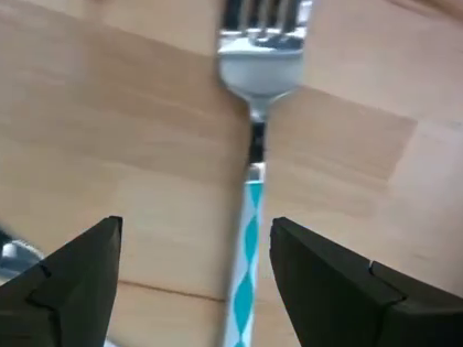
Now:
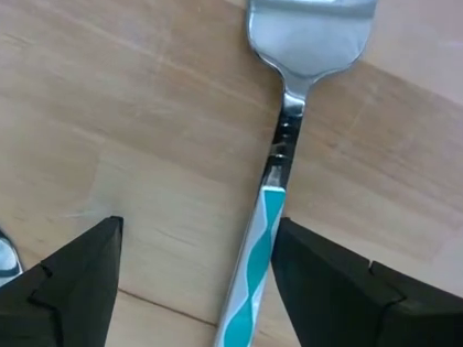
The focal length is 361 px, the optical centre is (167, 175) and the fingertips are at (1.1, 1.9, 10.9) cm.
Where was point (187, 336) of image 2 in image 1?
[196, 314]
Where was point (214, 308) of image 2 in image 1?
[219, 286]
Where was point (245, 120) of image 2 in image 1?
[223, 135]
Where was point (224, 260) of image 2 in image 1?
[221, 245]
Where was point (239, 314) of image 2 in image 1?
[242, 285]
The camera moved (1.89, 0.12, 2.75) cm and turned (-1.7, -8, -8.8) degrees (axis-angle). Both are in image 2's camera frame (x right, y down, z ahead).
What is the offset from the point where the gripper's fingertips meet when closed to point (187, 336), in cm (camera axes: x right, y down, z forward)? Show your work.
Same point in image 1: (196, 314)
Lens distortion: small
Corrected for the turn = (196, 314) rotated by (1.7, 8, 8.8) degrees = (226, 311)
Disparity in x = 226 - 187 = 39 px
Pixels from centre = 226 - 167 = 59 px
Depth = (focal length * move right - pixels from centre * move ahead) / disparity = (361 * 1.89 - 59 * 2.75) / 39 = (682.29 - 162.25) / 39 = 520.04 / 39 = 13.3 cm
Right of the camera = (x - centre x) * depth / focal length = (187 - 167) * 13.3 / 361 = 0.7 cm
Down from the camera = (y - centre y) * depth / focal length = (336 - 175) * 13.3 / 361 = 5.9 cm
From the fingertips = (right, down, depth) - fingertips = (0.7, 5.9, 13.3) - (1.1, 1.9, 10.9) = (-0.4, 4.0, 2.4) cm
If I closed now, would that point be between the fingertips? no
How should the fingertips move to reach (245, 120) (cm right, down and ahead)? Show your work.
Same point in image 1: (223, 135)
Lens distortion: small
Corrected for the turn = (223, 135) rotated by (1.7, 8, 8.8) degrees = (283, 136)
Disparity in x = 283 - 245 = 38 px
Pixels from centre = 283 - 167 = 116 px
Depth = (focal length * move right - pixels from centre * move ahead) / disparity = (361 * 1.89 - 116 * 2.75) / 38 = (682.29 - 319) / 38 = 363.29 / 38 = 9.6 cm
Right of the camera = (x - centre x) * depth / focal length = (245 - 167) * 9.6 / 361 = 2.1 cm
Down from the camera = (y - centre y) * depth / focal length = (120 - 175) * 9.6 / 361 = -1.5 cm
From the fingertips = (right, down, depth) - fingertips = (2.1, -1.5, 9.6) - (1.1, 1.9, 10.9) = (1.0, -3.4, -1.3) cm
If I closed now, would that point be between the fingertips? no
